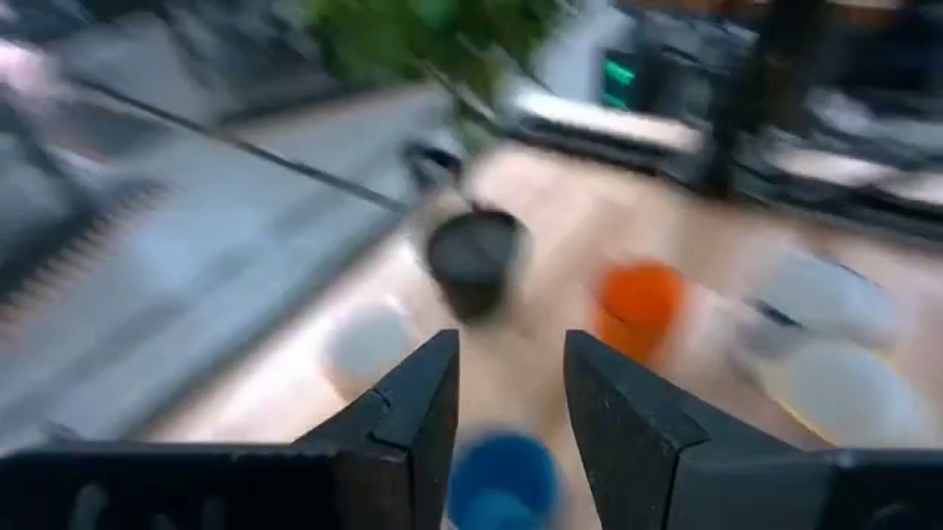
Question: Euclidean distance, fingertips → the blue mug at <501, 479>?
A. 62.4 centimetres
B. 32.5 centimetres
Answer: B.

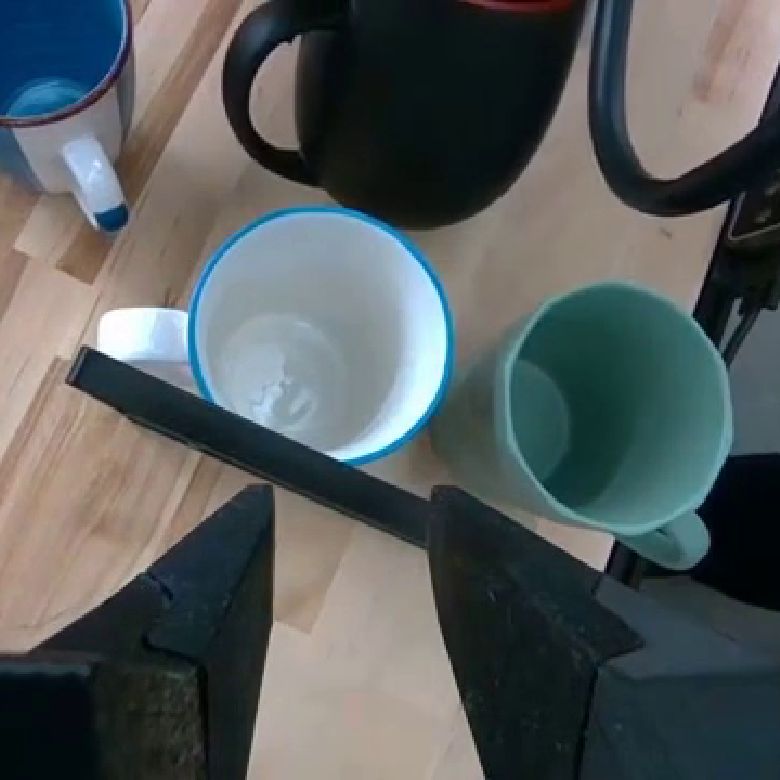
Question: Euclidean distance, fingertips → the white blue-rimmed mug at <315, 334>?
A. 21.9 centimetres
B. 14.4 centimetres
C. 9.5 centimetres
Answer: A.

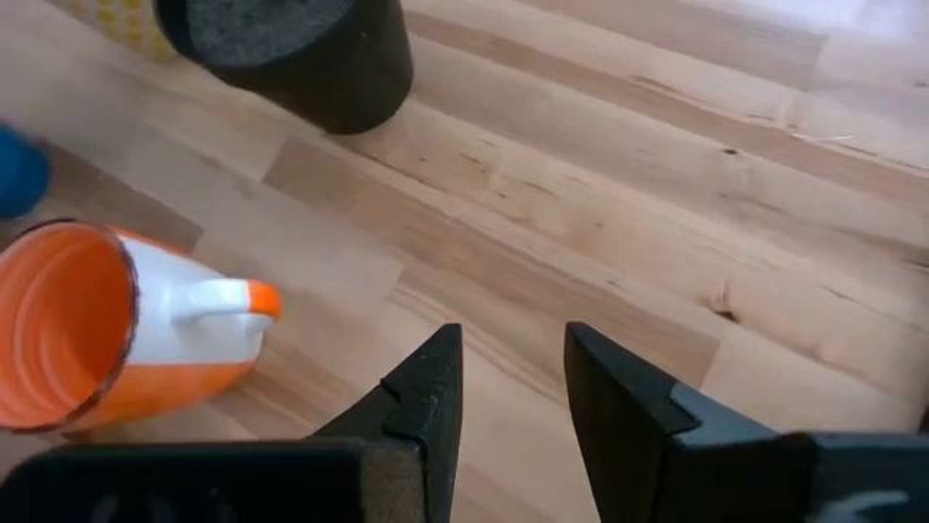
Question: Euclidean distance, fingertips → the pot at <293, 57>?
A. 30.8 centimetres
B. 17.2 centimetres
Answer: B.

